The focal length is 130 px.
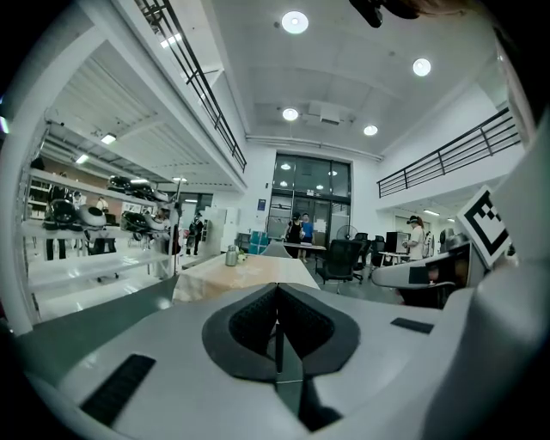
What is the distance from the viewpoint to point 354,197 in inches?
203.34

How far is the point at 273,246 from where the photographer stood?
81.43 inches

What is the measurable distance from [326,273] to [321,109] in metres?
5.034

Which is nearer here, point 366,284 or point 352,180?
point 366,284

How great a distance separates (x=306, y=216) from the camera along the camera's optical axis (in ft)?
14.268

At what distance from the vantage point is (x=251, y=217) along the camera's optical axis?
5119 mm

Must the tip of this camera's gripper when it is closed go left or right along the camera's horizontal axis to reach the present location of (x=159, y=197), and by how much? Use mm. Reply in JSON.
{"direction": "left", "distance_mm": 1755}

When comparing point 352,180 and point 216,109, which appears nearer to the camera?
point 216,109

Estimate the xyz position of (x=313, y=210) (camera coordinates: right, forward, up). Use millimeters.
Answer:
(1572, 5430, 386)

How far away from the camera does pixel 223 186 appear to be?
5.232 m

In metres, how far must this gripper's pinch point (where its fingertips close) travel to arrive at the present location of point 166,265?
2.684

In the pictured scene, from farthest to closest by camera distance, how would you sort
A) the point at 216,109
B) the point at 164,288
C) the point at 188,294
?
1. the point at 216,109
2. the point at 164,288
3. the point at 188,294

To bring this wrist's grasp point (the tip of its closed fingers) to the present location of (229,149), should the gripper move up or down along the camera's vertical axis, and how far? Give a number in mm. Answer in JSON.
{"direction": "up", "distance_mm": 2296}

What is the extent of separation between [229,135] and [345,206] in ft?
17.734

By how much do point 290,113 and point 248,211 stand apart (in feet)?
13.122

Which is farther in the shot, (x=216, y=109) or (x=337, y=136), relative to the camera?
(x=337, y=136)

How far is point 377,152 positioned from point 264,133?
5409 mm

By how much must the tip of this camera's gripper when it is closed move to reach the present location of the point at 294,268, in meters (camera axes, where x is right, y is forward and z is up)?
(0.124, 0.810, -0.313)

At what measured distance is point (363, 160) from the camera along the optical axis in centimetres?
530.3

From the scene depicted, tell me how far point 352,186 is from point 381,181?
4.804ft

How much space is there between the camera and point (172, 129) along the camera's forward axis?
177.9 centimetres

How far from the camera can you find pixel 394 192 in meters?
4.081

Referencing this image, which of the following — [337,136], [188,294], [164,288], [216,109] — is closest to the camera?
[188,294]

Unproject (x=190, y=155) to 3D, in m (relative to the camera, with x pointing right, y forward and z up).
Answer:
(-2.251, 2.827, 1.677)

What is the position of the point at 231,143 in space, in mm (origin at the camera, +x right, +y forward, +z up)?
(-1448, 3725, 2430)

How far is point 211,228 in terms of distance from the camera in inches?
179.49

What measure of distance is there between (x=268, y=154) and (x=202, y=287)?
5922 mm
